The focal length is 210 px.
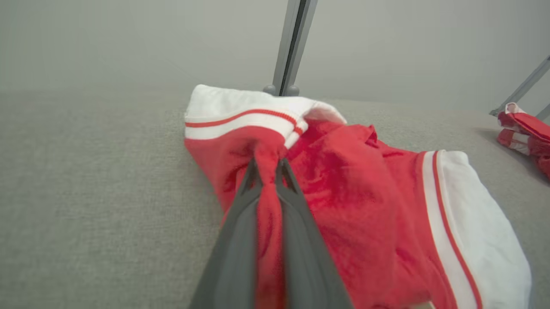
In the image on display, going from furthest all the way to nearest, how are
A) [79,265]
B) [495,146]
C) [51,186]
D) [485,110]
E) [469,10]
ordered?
[485,110] → [469,10] → [495,146] → [51,186] → [79,265]

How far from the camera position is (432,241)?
0.509ft

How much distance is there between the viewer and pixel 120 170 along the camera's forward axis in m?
0.174

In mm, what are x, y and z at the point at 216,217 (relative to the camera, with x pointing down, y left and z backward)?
(52, 43, -156)

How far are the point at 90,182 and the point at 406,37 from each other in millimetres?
767

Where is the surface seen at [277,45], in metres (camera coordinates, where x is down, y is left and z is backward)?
(-0.266, -0.008, -0.540)

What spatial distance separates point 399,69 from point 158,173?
75.8 centimetres

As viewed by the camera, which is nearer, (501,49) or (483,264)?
(483,264)

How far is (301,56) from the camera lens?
22.86 inches

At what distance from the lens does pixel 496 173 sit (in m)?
0.266

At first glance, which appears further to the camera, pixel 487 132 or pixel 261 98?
pixel 487 132

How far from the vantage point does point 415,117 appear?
35.5 centimetres

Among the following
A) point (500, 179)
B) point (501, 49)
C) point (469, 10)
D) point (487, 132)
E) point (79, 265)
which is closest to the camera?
point (79, 265)

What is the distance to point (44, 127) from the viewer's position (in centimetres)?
19.7

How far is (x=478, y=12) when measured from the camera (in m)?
0.574

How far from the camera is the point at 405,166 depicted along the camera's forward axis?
21.5cm

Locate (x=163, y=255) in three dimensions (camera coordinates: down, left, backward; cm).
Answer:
(6.9, 7.1, -13.2)

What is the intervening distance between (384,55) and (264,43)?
1.209 feet

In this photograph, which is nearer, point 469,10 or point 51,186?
point 51,186

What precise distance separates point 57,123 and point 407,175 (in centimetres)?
35.7

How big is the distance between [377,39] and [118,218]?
27.33 inches

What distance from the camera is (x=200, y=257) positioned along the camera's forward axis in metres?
0.134

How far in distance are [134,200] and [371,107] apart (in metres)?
0.360
